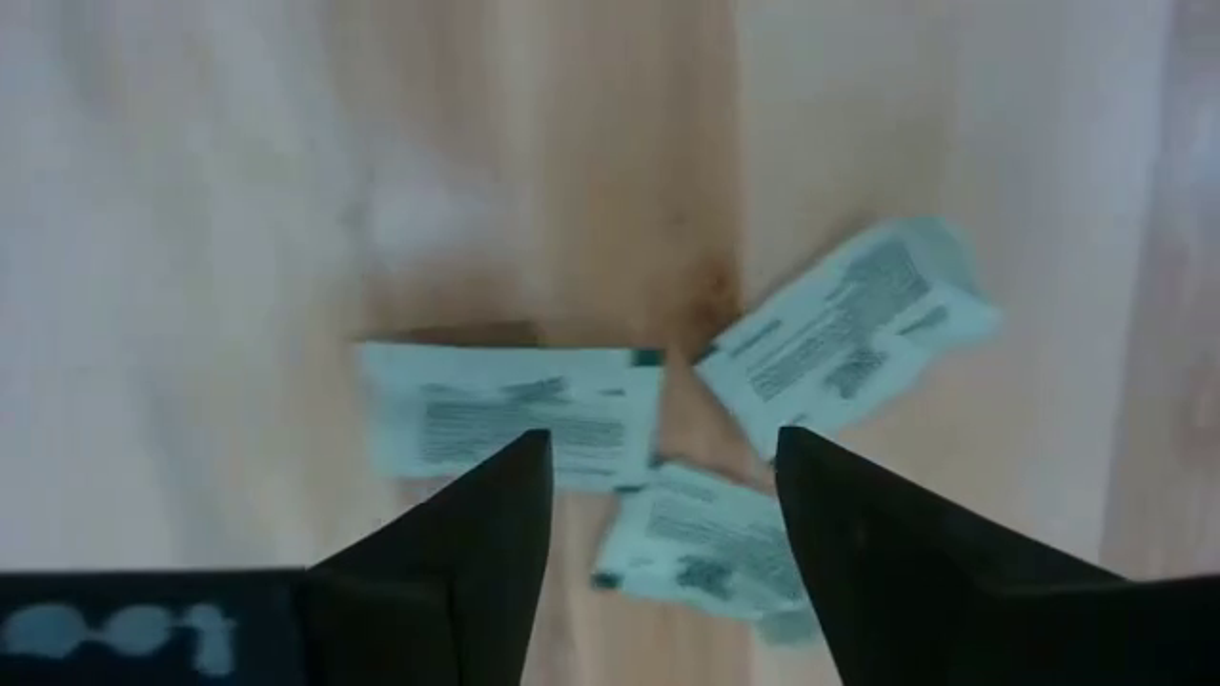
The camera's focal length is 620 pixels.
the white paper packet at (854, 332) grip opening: 32 millimeters
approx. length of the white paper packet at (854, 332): 59 millimeters
